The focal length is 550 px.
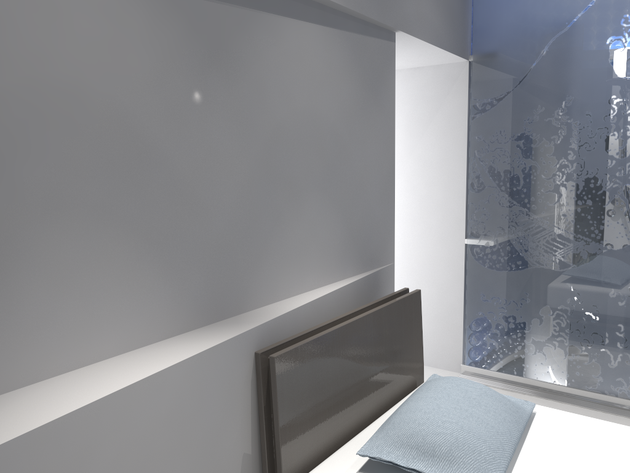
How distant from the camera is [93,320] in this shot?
54.6 inches

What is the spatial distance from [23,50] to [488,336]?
3.03 metres

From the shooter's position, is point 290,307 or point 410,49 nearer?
point 290,307

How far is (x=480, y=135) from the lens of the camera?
333 cm

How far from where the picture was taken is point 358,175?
93.8 inches

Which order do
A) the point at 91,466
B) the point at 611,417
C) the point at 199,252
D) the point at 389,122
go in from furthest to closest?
the point at 611,417 → the point at 389,122 → the point at 199,252 → the point at 91,466

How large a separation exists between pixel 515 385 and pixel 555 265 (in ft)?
2.61

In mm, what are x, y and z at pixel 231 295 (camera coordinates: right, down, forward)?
(-275, 195, 1788)

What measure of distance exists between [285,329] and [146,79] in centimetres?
90

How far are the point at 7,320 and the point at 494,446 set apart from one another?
1416 mm

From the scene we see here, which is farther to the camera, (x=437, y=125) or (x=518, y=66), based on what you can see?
(x=437, y=125)

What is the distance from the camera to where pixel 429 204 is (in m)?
3.60

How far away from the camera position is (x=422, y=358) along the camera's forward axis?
98.3 inches

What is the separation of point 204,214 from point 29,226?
0.53 metres

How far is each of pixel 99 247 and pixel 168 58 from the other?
0.56 m

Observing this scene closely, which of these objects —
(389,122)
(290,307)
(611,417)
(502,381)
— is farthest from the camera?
(502,381)

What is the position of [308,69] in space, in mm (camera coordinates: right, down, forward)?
(-24, -623, 2044)

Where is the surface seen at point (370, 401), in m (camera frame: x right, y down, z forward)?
(0.21, 0.64, 2.11)

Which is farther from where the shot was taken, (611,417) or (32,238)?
(611,417)

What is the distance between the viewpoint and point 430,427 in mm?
1722

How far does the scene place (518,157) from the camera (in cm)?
321

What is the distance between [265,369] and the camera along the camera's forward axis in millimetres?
1704

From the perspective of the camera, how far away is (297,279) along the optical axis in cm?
207
